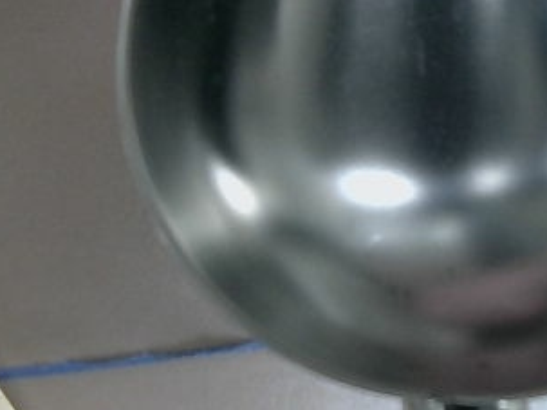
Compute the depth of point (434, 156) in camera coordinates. 0.114 metres
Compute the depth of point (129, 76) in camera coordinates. 0.118 metres
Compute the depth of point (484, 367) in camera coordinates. 0.106 metres
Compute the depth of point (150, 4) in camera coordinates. 0.117 metres
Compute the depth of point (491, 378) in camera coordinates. 0.105 metres
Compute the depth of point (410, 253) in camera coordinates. 0.113 metres
